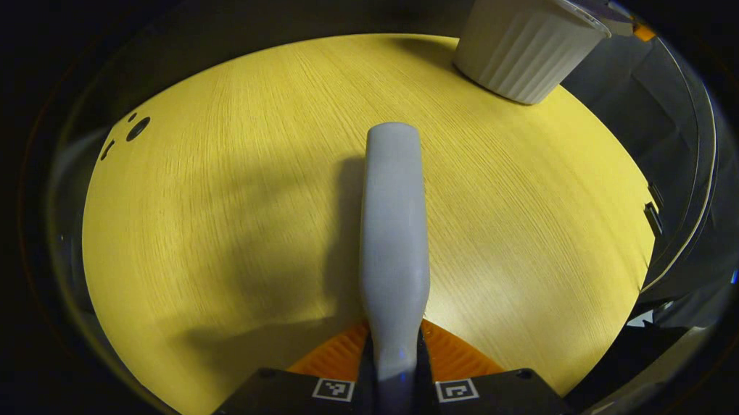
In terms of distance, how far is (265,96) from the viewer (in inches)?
8.41

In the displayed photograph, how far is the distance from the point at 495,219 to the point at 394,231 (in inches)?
4.32

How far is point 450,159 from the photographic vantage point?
0.187m

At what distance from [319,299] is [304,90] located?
0.232m

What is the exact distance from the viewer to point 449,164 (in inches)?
7.29

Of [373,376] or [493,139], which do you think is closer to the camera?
[373,376]

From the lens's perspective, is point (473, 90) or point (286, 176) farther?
point (473, 90)

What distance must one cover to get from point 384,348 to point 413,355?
0.014 meters

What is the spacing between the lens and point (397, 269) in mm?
95

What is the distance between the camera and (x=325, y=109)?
0.204 meters

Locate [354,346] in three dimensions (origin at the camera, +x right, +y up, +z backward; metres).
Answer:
(-0.009, -0.073, -0.090)

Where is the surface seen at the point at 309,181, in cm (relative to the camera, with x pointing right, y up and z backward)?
(-4.5, 2.2, -16.9)

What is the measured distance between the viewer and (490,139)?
204 mm

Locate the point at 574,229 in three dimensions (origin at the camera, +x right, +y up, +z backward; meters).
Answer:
(0.205, -0.022, -0.166)

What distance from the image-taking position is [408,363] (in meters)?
0.077

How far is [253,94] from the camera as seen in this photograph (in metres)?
0.217

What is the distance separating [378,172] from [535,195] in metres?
0.163

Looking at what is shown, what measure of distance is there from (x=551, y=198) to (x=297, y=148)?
0.244 meters

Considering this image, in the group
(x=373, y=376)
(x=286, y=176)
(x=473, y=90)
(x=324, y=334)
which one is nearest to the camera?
(x=373, y=376)

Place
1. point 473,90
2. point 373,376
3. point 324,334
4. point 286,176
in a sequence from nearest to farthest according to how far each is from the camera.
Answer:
point 373,376
point 324,334
point 286,176
point 473,90

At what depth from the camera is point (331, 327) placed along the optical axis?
12.6cm

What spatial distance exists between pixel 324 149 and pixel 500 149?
0.169m

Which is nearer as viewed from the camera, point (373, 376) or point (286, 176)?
point (373, 376)
